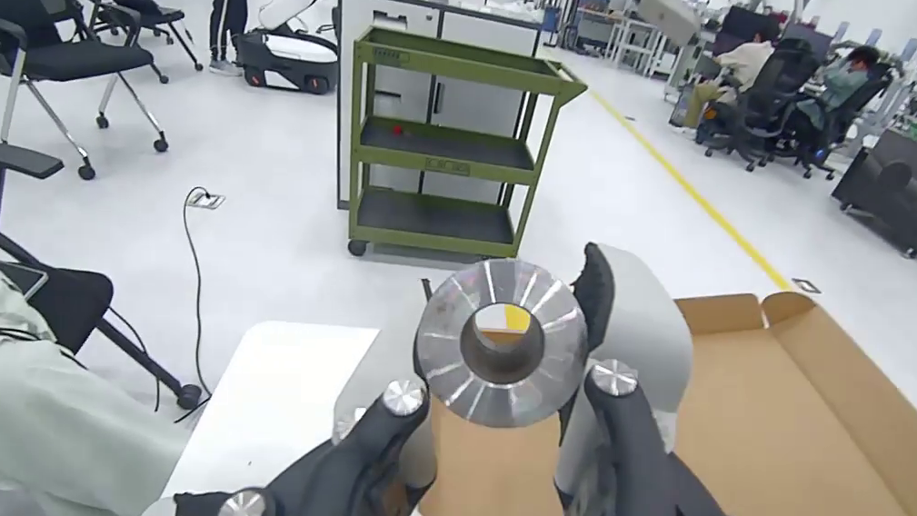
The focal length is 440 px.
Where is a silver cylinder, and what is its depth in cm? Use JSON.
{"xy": [490, 382], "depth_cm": 10.1}
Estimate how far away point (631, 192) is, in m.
2.632
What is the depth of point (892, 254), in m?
2.684
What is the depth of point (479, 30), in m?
1.488
